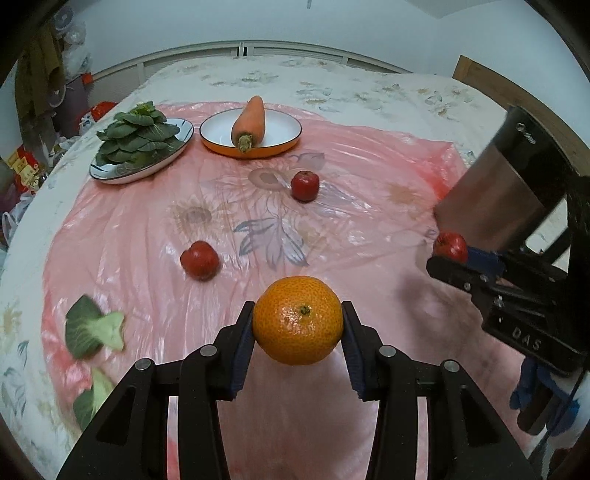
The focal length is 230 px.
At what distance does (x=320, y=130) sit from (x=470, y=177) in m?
0.270

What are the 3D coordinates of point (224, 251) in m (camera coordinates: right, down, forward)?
(-0.068, 0.002, 0.207)

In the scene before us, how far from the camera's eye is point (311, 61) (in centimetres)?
87.8

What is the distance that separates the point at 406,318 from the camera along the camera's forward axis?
0.625 feet

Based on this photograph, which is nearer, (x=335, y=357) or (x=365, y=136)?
(x=335, y=357)

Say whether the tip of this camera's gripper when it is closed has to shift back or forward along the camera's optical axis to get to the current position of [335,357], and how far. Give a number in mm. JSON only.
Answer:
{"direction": "forward", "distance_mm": 34}

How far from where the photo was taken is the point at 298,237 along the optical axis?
23.1 cm

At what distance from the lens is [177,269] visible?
18.5 centimetres

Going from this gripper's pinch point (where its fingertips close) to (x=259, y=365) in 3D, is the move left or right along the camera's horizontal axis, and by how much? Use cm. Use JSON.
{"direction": "left", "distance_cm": 2.8}

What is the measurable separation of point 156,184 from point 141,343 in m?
0.197

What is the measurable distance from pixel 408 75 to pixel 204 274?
139.1 cm

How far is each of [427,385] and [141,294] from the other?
0.210 meters

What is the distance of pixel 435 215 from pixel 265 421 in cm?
35.3

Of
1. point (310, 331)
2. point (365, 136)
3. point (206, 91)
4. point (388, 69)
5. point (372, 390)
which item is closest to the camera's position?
point (372, 390)

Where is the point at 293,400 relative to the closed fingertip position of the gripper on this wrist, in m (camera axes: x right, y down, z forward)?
(-0.002, 0.077, 0.012)

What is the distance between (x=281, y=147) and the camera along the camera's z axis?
12.10 inches

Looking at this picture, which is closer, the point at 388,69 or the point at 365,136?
the point at 365,136

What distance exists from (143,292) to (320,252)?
173mm

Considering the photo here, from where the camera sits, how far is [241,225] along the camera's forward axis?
0.227m

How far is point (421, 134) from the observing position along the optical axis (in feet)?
1.661

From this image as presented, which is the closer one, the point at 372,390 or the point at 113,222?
the point at 372,390

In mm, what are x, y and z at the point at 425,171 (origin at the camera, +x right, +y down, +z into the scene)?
(237, -143, 350)

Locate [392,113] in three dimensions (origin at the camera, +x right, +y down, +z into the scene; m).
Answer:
(0.291, -0.410, 0.552)

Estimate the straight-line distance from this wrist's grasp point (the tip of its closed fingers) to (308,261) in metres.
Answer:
0.089

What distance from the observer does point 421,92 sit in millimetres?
743

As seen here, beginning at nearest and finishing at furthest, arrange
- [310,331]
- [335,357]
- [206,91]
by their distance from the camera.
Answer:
1. [310,331]
2. [335,357]
3. [206,91]

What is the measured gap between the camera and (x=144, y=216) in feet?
0.687
